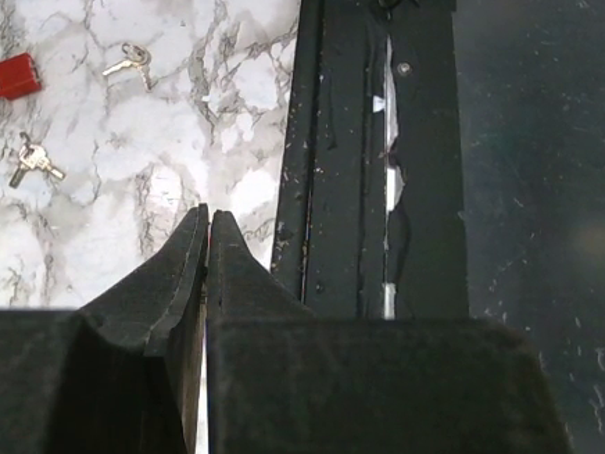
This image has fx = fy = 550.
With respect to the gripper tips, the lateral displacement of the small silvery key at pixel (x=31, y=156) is 16.5 cm to the left.
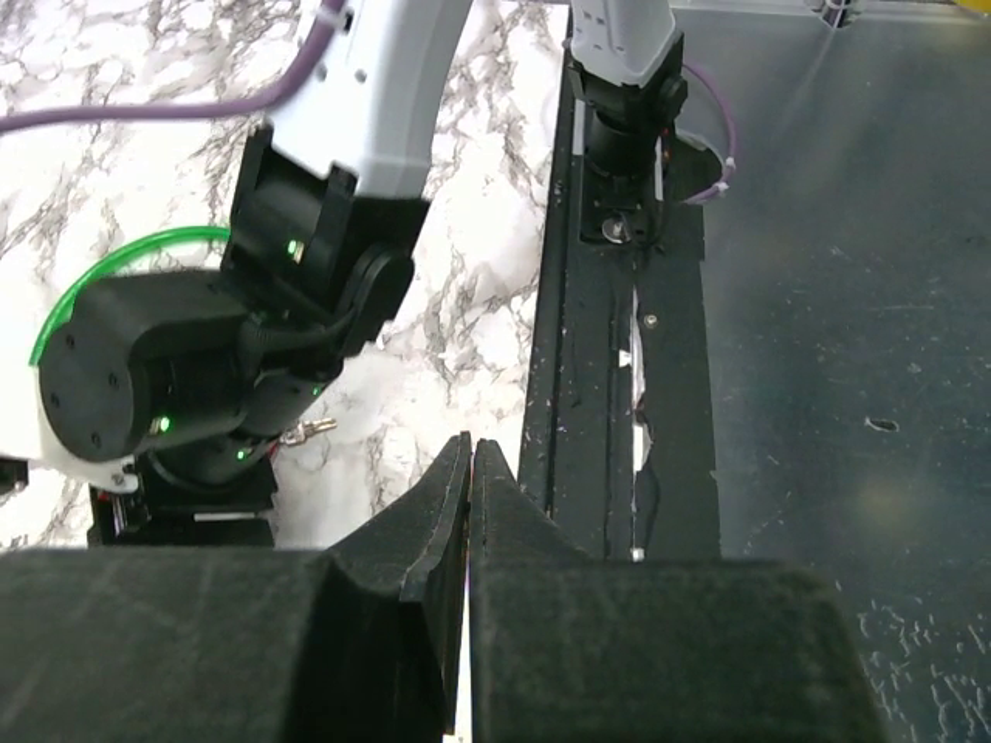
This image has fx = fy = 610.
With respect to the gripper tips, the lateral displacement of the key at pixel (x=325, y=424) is 13.0 cm to the left.
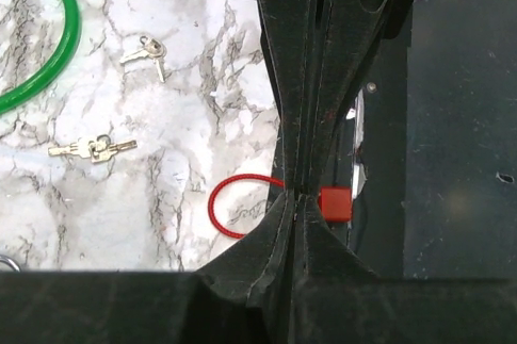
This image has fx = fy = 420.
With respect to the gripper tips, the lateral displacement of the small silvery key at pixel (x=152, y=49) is 16.0 cm to the left.
